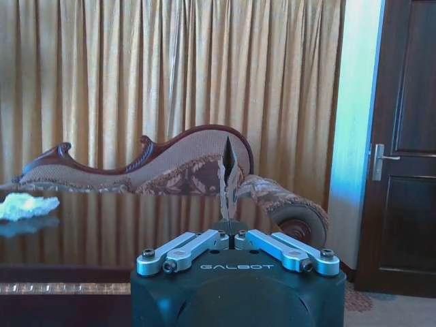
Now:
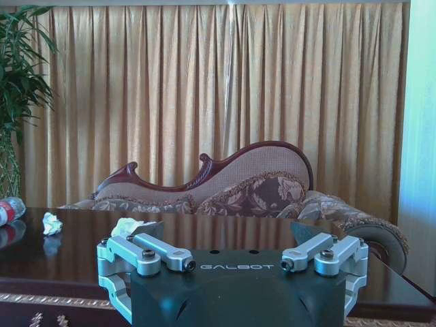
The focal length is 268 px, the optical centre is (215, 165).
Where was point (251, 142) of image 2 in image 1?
[196, 125]
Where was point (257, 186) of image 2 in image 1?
[196, 169]
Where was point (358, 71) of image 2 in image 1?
[300, 61]
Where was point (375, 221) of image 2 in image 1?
[300, 200]
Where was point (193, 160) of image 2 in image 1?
[135, 142]
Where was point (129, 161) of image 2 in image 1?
[63, 142]
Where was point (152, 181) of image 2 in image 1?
[91, 164]
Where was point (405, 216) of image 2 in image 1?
[334, 197]
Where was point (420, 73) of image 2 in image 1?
[351, 67]
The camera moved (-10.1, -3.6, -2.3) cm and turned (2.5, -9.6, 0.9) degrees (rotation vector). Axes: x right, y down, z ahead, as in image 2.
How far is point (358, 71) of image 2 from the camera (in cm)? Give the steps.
Match in image 1: (300, 61)
Lens distortion: small
Corrected for the turn = (300, 61) rotated by (-2.5, 9.6, -0.9) degrees = (349, 66)
Disparity in x = 349 - 358 = -9 px, too small to triangulate
Estimated depth: about 243.4 cm
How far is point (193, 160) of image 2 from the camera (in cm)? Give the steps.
Match in image 1: (135, 142)
Lens distortion: small
Corrected for the turn = (135, 142) rotated by (-2.5, 9.6, -0.9) degrees = (182, 155)
Disparity in x = 182 - 193 = -11 px
Pixels from centre = 182 - 215 = -33 px
Depth = (focal length * move right - pixels from centre * move ahead) / disparity = (268 * (-10.1) - (-33) * (-2.3)) / (-11) = (-2706.8 - 75.9) / (-11) = -2782.7 / (-11) = 253.0 cm
